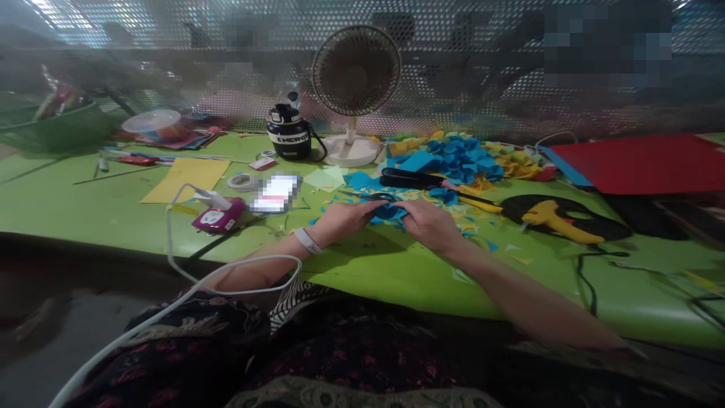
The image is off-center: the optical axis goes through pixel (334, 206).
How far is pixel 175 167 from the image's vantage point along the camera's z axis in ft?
1.640

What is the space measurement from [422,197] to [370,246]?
219 millimetres

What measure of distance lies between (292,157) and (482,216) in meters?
0.519

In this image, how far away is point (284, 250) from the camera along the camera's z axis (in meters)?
0.268

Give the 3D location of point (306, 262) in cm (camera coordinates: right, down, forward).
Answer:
(-5.0, 13.1, 31.3)

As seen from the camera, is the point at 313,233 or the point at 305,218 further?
the point at 305,218

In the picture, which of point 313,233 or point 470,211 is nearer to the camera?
point 313,233

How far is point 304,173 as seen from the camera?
1.619 ft

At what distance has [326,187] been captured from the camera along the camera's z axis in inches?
17.84

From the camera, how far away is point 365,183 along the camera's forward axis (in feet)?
1.508

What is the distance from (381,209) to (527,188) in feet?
1.452

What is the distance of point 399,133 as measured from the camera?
59.8cm

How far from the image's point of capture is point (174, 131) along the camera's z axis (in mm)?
582

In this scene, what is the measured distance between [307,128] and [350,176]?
205 mm

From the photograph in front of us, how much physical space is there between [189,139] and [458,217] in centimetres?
89.1

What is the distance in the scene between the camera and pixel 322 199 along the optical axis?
16.63 inches

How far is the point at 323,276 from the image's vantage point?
29.1 cm

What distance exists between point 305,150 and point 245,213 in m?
0.287

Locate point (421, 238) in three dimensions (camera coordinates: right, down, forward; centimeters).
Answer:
(13.0, 6.4, 26.4)

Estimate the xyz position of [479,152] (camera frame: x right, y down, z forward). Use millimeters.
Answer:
(373, -185, 456)
